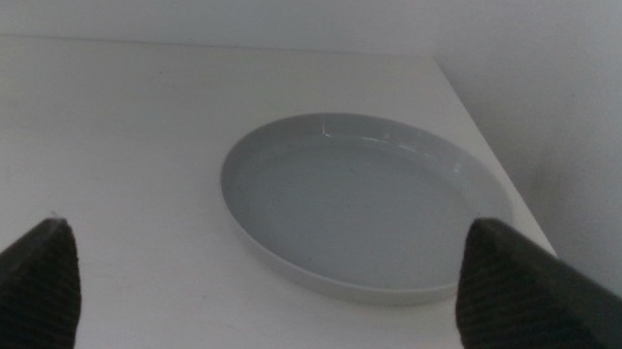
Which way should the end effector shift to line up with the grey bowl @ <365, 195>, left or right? Right.
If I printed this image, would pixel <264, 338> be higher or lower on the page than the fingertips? Lower.
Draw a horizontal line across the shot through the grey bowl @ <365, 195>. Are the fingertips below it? Yes.
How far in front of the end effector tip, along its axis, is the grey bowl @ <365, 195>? Around 274mm.
